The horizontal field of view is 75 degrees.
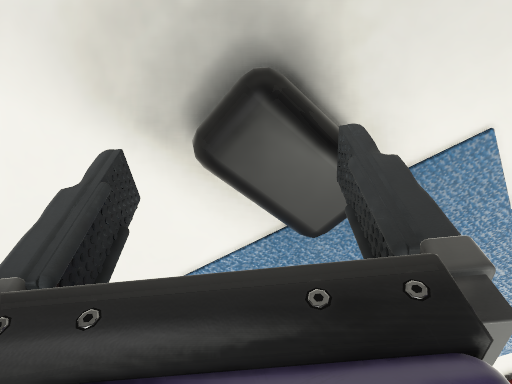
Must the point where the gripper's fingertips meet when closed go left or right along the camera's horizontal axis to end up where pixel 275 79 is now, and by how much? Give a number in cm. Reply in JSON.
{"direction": "right", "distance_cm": 1.9}

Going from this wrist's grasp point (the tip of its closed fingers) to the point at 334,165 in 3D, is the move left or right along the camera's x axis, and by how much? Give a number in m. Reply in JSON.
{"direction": "right", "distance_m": 0.052}

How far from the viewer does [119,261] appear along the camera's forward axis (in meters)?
0.252

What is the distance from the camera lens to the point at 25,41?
0.163 metres

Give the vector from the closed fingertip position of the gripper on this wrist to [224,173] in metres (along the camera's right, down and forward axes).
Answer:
(-0.007, 0.003, 0.024)

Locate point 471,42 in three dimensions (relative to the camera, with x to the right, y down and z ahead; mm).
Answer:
(110, -77, 169)

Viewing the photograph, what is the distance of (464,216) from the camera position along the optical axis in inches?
9.16

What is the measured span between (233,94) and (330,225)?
0.096m

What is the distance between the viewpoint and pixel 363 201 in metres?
0.115

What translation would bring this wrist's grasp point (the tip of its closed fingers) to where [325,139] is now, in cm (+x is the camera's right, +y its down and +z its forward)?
(4.5, -1.4, 1.5)

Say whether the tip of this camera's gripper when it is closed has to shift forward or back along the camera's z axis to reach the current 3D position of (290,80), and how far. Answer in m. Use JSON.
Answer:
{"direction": "forward", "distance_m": 0.025}

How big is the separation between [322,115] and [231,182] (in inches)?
2.35

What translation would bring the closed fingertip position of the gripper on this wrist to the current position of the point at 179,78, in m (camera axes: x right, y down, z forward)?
(-0.030, -0.047, 0.022)

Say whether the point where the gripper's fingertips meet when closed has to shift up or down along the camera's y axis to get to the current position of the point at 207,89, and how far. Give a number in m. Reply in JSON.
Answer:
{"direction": "up", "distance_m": 0.042}

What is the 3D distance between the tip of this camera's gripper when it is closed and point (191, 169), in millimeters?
62

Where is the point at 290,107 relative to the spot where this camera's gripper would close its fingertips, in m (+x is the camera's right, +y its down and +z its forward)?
(0.027, -0.027, 0.005)

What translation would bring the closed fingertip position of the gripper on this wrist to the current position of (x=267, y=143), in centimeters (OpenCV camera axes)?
(1.6, -1.1, 1.3)

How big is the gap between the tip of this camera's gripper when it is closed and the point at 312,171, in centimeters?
4.6

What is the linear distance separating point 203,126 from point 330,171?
0.071 meters

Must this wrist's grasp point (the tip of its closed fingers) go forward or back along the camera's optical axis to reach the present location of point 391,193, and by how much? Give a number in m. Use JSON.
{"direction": "back", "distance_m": 0.053}
